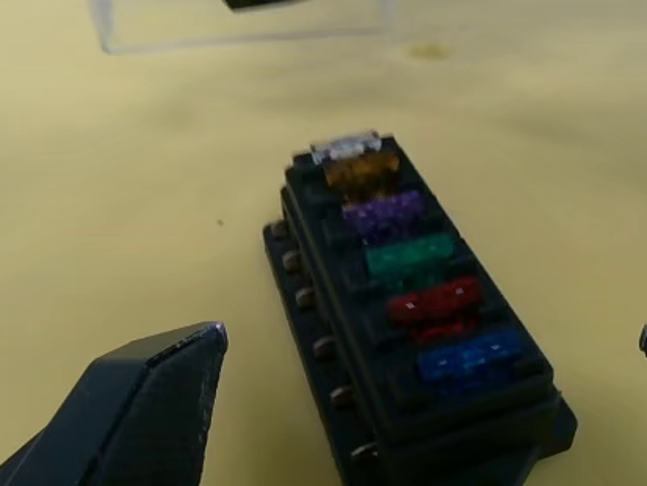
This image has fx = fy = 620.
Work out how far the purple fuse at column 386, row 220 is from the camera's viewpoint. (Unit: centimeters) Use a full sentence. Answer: In camera coordinates, the purple fuse at column 386, row 220 has a depth of 15.3 centimeters.
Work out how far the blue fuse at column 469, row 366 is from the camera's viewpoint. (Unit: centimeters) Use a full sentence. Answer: In camera coordinates, the blue fuse at column 469, row 366 has a depth of 12.4 centimeters.
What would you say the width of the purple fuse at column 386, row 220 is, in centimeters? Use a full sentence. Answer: The real-world width of the purple fuse at column 386, row 220 is close to 1.1 centimeters.
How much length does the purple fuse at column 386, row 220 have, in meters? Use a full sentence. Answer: The maximum extent of the purple fuse at column 386, row 220 is roughly 0.018 meters.
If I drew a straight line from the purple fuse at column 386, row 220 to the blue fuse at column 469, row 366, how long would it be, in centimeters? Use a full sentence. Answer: A straight line from the purple fuse at column 386, row 220 to the blue fuse at column 469, row 366 would be 4.6 centimeters long.
